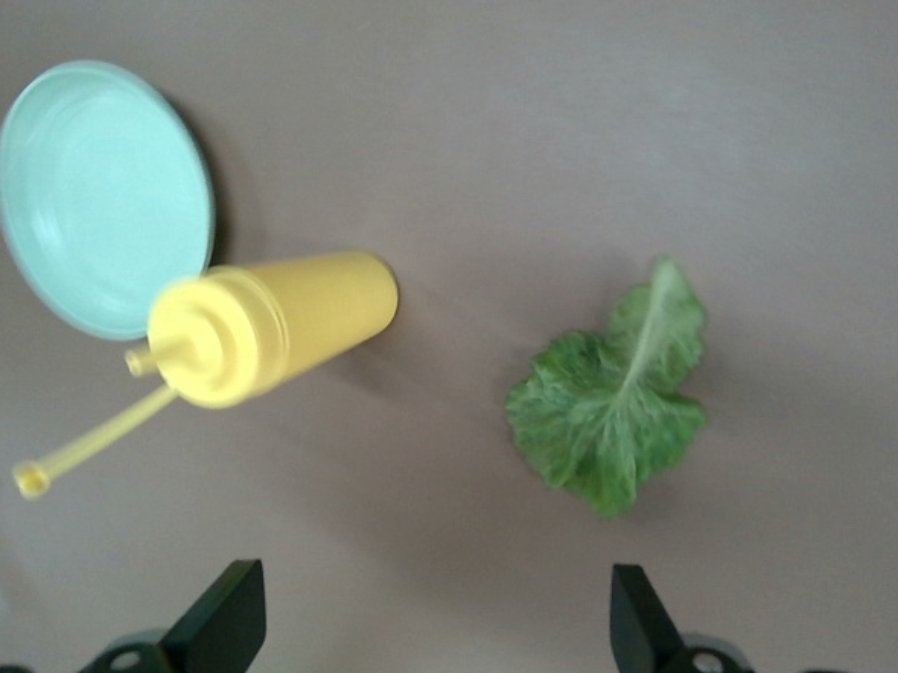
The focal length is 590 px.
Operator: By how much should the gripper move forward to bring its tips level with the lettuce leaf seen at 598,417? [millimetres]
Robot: About 218 millimetres.
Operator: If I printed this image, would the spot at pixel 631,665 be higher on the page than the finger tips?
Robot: No.
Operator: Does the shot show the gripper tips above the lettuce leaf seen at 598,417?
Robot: No.
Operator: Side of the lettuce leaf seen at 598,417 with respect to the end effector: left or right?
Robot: The answer is right.
